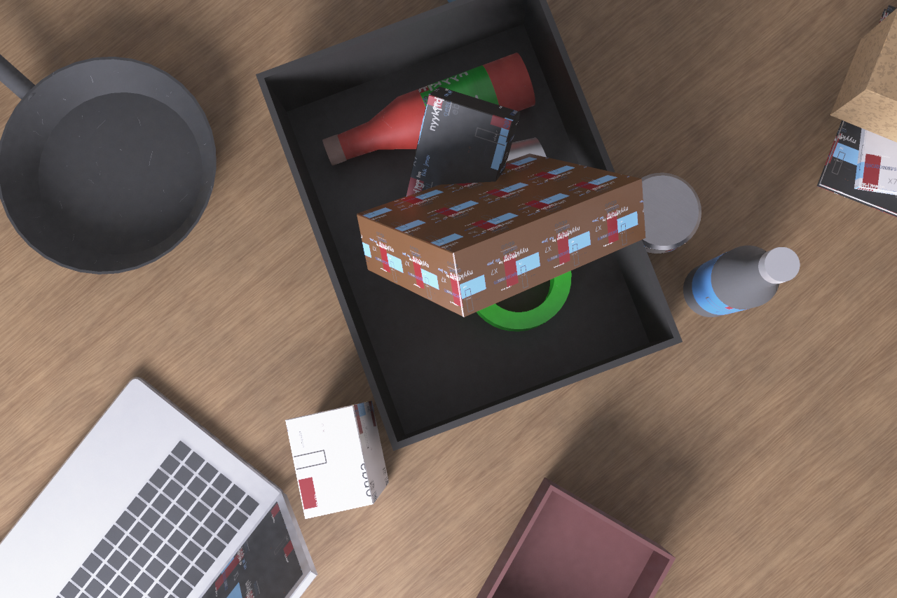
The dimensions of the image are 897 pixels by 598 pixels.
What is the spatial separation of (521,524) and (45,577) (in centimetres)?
51.4

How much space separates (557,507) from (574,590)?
90 mm

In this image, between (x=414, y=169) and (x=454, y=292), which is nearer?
(x=454, y=292)

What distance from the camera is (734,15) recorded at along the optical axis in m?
1.04

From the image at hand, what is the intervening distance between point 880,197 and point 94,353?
88.6cm

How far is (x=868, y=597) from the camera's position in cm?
98.5

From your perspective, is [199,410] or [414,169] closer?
[414,169]

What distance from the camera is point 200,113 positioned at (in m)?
1.00

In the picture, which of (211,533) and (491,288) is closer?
(491,288)

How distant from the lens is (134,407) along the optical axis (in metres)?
1.00

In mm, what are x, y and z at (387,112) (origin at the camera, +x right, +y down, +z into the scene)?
(-65, -200, 985)

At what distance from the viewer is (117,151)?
1.04 meters

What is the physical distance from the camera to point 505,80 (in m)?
0.98

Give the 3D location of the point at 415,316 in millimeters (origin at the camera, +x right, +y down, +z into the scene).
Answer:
(-36, 20, 1017)

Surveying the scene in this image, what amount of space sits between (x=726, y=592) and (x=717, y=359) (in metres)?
0.25

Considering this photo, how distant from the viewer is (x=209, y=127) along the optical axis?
1.00 m

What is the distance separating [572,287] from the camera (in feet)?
3.33

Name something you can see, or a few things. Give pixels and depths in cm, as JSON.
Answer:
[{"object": "can", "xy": [668, 212], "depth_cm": 99.0}, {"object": "pan", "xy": [104, 163], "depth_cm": 103.7}]
